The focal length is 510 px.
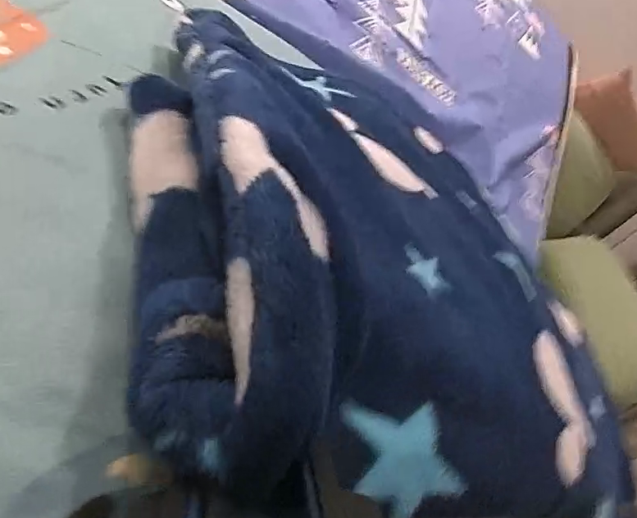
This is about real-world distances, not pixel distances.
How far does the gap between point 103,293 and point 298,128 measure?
0.312 ft

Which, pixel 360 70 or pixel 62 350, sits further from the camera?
pixel 360 70

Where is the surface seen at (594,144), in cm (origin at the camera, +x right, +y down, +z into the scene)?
(86.7, -37.8, 137.9)

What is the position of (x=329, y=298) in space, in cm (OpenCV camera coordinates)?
(0.3, 1.1, 13.8)

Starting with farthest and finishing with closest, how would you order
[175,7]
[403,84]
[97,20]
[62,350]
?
[403,84] > [175,7] > [97,20] > [62,350]

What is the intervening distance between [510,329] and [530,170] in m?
1.082

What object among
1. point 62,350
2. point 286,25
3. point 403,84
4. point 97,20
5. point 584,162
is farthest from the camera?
point 584,162

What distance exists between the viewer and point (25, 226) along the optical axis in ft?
0.507

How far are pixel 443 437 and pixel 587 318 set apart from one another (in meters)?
1.211

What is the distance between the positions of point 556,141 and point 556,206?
0.230 m

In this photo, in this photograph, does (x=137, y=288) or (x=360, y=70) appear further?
(x=360, y=70)

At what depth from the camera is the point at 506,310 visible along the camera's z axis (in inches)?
9.74

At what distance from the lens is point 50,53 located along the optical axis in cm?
23.1

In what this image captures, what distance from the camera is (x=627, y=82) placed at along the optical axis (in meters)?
1.228

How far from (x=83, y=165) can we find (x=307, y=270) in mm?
120

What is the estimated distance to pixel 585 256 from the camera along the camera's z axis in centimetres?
134.9

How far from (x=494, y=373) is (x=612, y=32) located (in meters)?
1.653

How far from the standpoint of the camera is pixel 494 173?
1075 millimetres

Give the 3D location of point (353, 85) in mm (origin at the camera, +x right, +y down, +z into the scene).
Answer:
(30, -134, 373)

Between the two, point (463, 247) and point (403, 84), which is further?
point (403, 84)

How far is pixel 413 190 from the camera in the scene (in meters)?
0.263

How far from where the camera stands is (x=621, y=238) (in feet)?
4.906

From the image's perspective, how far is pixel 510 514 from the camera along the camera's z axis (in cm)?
19.6
